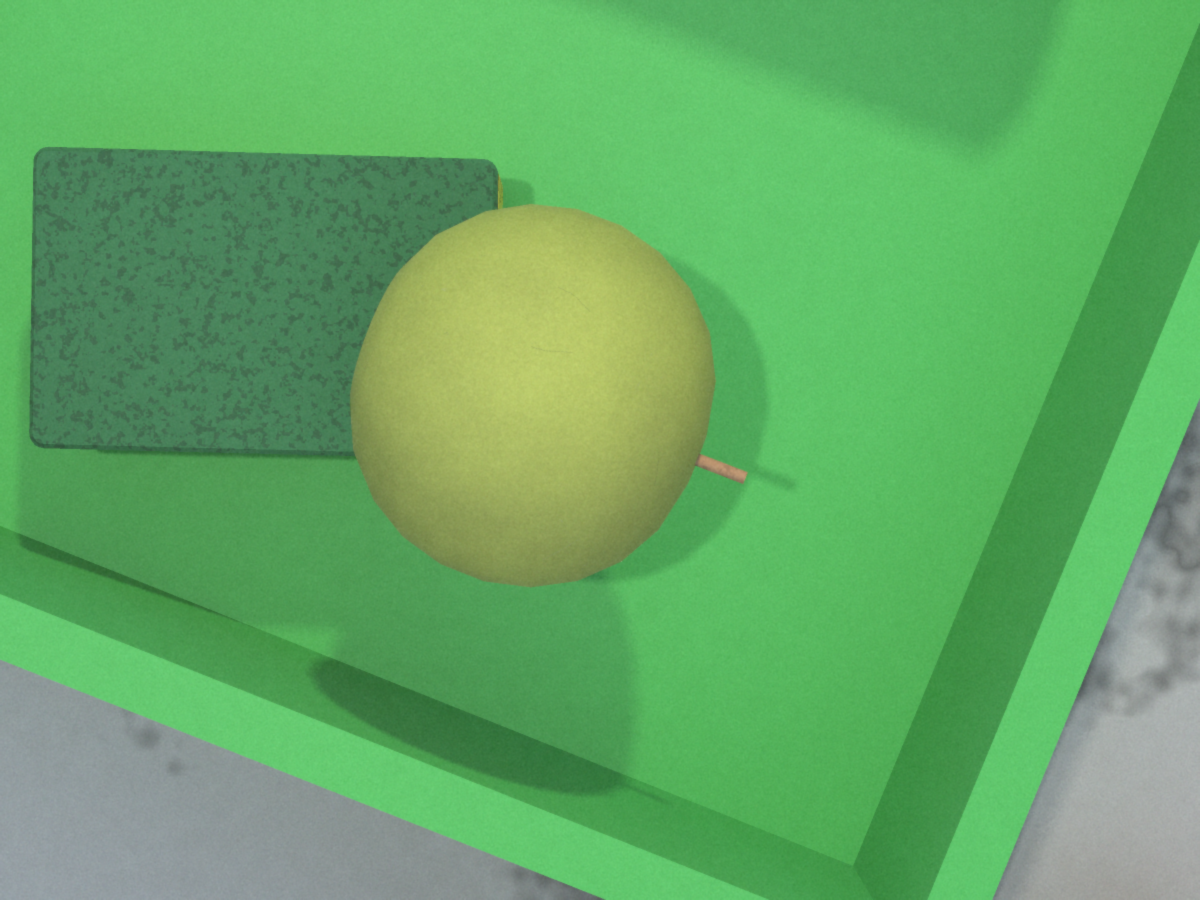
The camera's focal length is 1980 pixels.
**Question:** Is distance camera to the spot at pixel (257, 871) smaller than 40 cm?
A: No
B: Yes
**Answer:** A

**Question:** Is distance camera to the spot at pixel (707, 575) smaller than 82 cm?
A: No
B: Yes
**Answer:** B

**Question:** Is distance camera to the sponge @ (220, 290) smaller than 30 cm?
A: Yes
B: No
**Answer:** B

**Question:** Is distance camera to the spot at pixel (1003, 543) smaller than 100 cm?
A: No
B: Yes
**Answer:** B

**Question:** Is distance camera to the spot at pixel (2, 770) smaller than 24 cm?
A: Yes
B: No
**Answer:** B

